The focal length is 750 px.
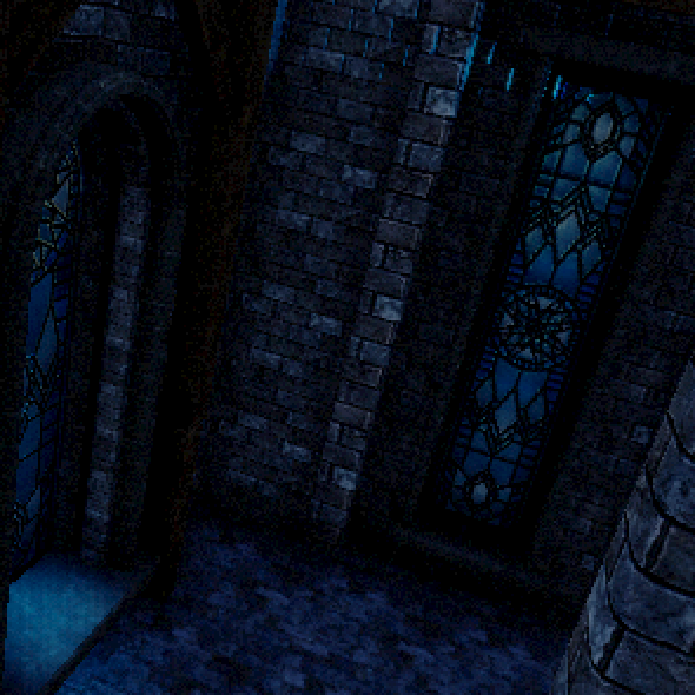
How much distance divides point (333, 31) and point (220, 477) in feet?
15.8

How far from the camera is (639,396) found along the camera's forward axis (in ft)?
23.9

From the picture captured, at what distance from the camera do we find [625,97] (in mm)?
6787

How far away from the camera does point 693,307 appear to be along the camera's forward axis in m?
6.93

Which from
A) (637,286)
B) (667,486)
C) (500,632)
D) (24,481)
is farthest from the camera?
(500,632)

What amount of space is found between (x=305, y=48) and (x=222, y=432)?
13.3ft

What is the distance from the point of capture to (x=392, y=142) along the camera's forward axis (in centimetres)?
696

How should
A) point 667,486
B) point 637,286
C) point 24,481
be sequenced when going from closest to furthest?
point 667,486 → point 24,481 → point 637,286

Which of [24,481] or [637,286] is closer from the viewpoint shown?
[24,481]

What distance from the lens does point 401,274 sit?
7224mm

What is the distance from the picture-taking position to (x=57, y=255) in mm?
5184

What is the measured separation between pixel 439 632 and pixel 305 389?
2.80 m

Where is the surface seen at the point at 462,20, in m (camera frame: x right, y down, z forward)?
(0.95, -2.77, 6.46)

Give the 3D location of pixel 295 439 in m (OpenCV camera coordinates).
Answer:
(-0.58, 0.99, 8.11)

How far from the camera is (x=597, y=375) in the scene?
7.22 meters

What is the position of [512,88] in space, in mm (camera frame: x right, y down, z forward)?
(1433, -2288, 6771)

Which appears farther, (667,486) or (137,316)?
(137,316)

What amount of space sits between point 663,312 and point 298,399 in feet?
11.9

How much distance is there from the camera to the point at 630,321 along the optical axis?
7.02 meters

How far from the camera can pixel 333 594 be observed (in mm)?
7781

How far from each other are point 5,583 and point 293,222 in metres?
4.26

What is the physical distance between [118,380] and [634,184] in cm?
484

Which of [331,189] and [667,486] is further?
[331,189]
